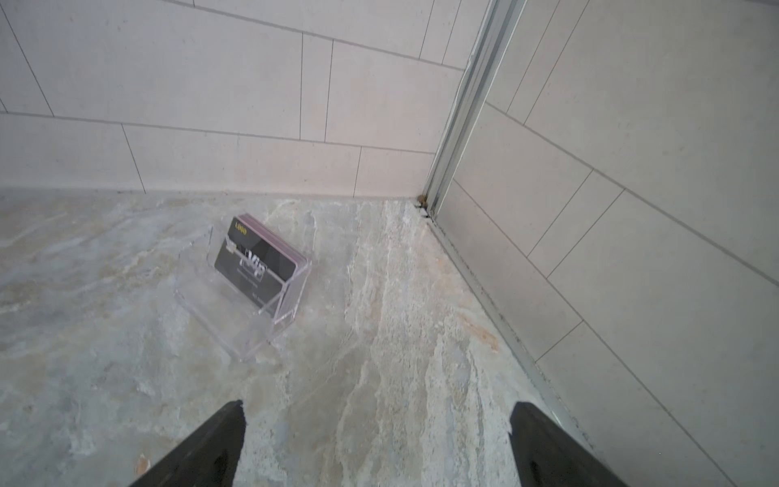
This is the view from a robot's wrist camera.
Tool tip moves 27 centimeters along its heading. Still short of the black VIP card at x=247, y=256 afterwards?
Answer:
no
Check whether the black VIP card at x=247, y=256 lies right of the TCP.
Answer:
no
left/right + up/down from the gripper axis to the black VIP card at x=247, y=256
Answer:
left: 12.0 centimeters, down: 2.5 centimeters
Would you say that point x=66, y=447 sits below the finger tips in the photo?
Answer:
yes
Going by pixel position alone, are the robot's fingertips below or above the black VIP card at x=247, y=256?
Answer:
below
